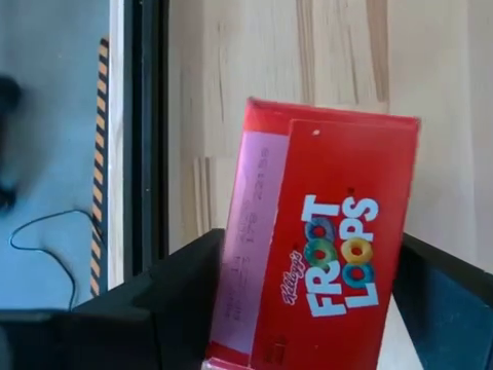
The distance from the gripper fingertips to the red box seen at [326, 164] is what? I'd put it at 38 millimetres.
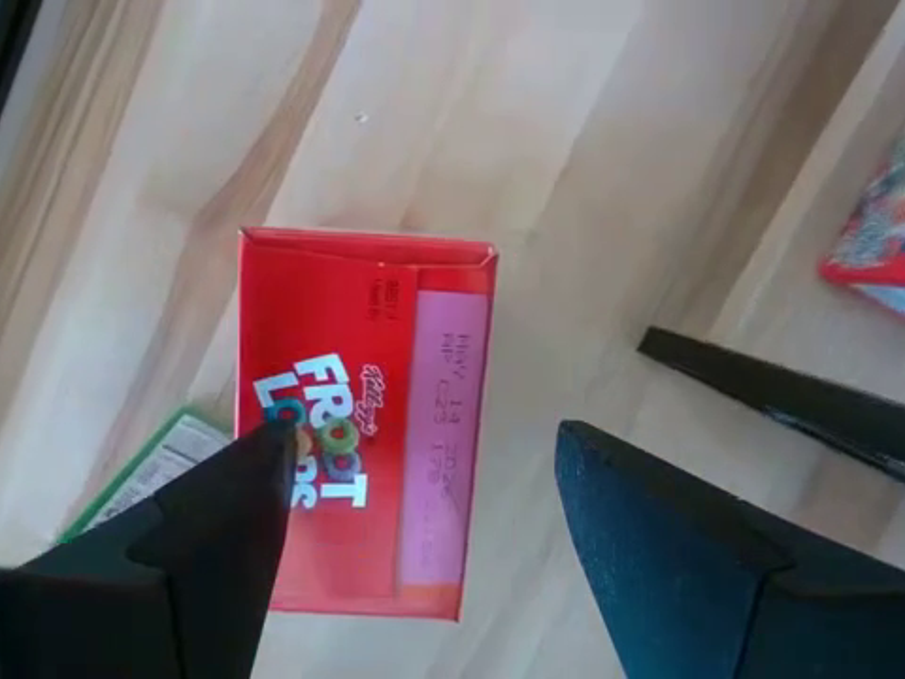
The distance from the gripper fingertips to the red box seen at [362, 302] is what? I'd put it at 29 millimetres.
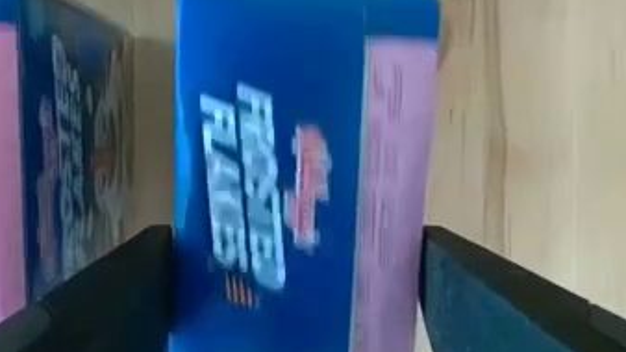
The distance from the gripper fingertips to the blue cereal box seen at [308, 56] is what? I'd put it at 37 millimetres.
